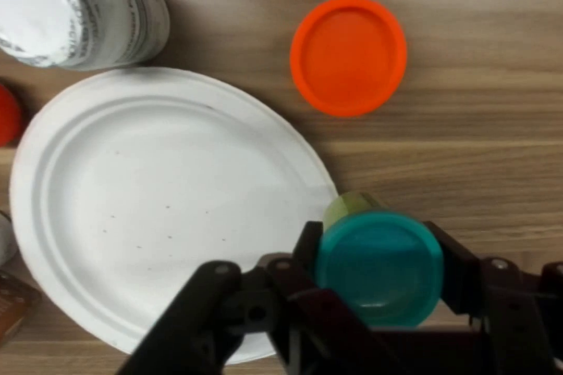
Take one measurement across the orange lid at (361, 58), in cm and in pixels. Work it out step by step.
Real span: about 5.1 cm
Endpoints: (290, 58), (406, 58)
Span in the image = 406 - 290 = 116 px
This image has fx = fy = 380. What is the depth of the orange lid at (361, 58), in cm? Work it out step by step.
Depth = focal length * real span / span in the image = 380 * 5.1 / 116 = 16.7 cm
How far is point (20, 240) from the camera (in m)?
0.26
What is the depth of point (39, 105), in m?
0.24
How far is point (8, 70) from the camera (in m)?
0.23
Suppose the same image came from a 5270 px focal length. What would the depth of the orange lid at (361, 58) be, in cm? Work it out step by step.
Depth = focal length * real span / span in the image = 5270 * 5.1 / 116 = 231.7 cm
